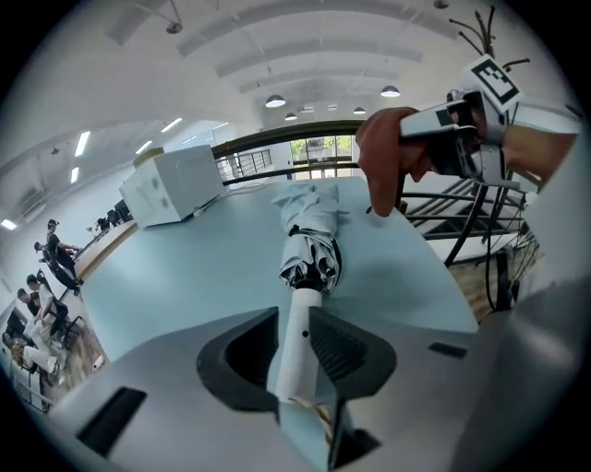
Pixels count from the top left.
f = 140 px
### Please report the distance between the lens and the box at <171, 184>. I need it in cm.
Looks like 36.9 cm.

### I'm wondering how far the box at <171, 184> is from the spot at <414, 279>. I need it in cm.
Around 67.1 cm, point to point.

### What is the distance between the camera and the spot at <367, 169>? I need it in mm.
Depth: 157 mm.

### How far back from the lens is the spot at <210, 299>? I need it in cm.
I'd estimate 17.8 cm.

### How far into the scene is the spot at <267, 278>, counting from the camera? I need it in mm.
Maybe 199 mm.

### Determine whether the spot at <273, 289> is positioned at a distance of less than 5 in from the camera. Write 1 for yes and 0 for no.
0

